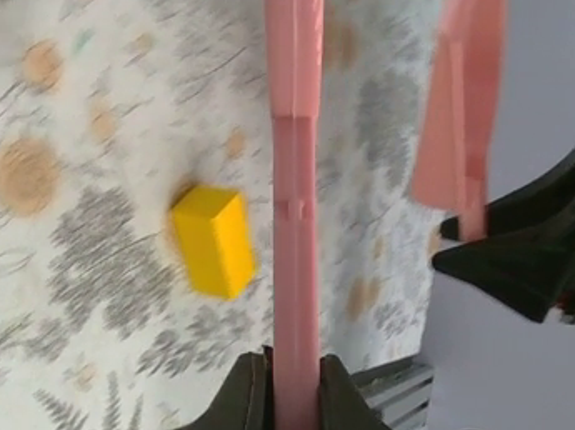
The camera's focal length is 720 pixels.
Measured across, the yellow brick seen at 210,212 comes to 3.4 cm.
A string stretched from the pink dustpan seen at 445,184 to the pink brush seen at 294,140 would measure 26.8 cm.
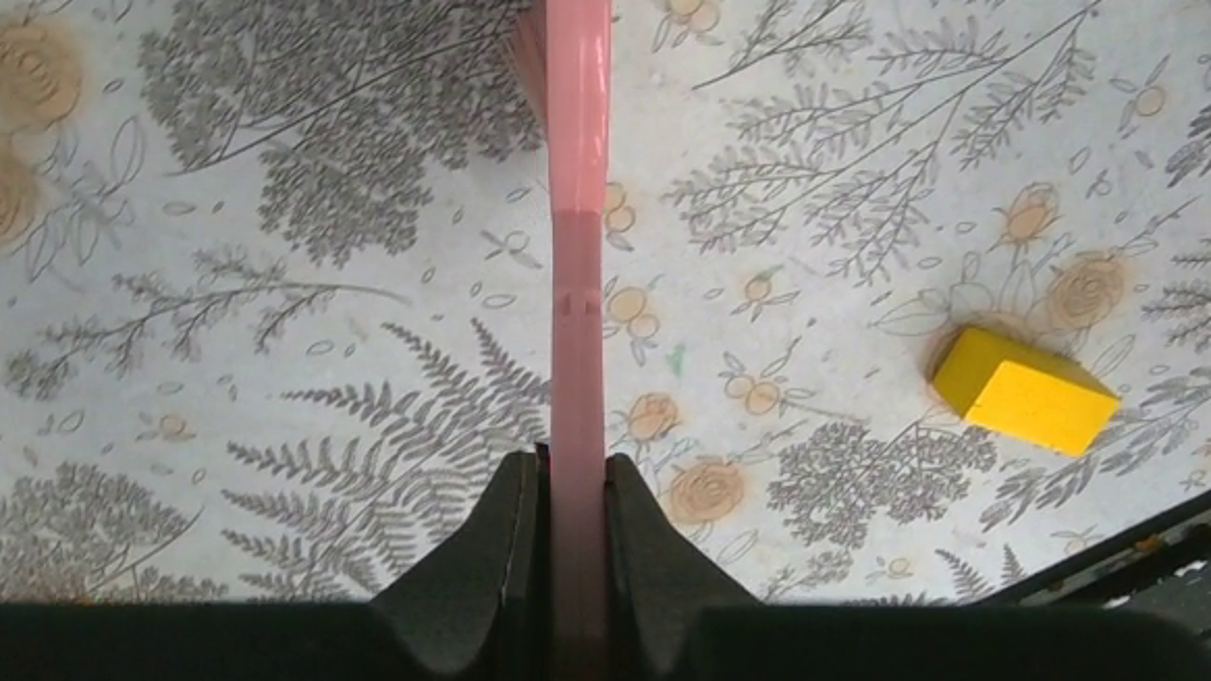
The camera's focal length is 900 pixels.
A string stretched from the yellow brick seen at 1010,387 to the thin pink brush seen at 570,102 would measure 22.7 cm.
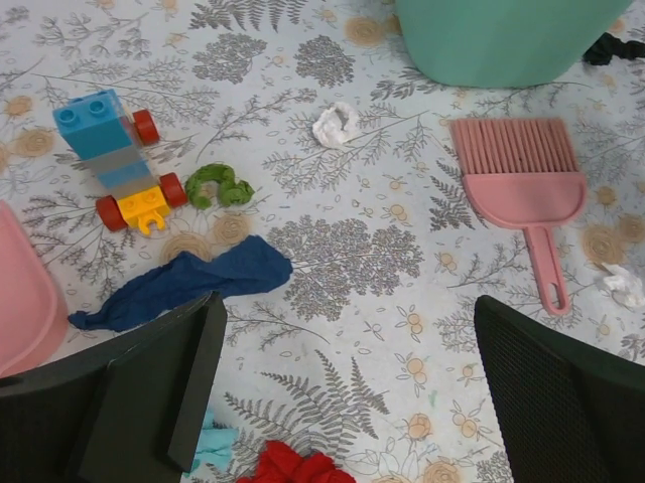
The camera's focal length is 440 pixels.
A string stretched from the pink brush seen at 524,180 to the yellow brick seen at 144,208 would measure 32.6 cm.
